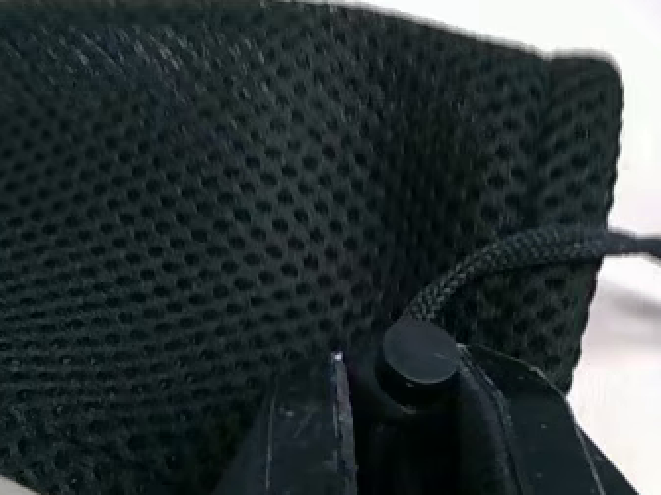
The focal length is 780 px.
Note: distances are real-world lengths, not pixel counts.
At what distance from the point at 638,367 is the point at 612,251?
0.66 inches

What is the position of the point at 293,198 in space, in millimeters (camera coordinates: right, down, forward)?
(-6, -7, 118)

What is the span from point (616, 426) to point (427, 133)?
5.1 cm

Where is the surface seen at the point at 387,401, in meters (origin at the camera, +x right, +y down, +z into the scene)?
(0.006, 0.017, 0.084)

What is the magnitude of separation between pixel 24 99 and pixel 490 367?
9.7 centimetres

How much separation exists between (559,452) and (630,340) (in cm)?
4.8

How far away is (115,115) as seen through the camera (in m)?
0.13

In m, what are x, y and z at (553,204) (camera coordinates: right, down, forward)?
(0.032, -0.006, 0.113)

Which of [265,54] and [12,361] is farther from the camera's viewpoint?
[265,54]

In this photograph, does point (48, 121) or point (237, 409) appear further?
point (48, 121)

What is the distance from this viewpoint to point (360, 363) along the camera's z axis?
89 mm

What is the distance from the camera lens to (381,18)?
0.447ft

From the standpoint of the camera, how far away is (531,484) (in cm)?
6.5

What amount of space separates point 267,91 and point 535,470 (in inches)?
3.24

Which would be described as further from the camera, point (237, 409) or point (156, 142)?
point (156, 142)

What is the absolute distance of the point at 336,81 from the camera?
0.427 feet

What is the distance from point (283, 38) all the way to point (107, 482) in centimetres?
7.9

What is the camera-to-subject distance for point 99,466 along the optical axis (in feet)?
0.30

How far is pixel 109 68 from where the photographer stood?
0.14 m

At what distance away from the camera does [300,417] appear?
0.08 metres

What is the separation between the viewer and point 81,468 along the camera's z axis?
93 millimetres
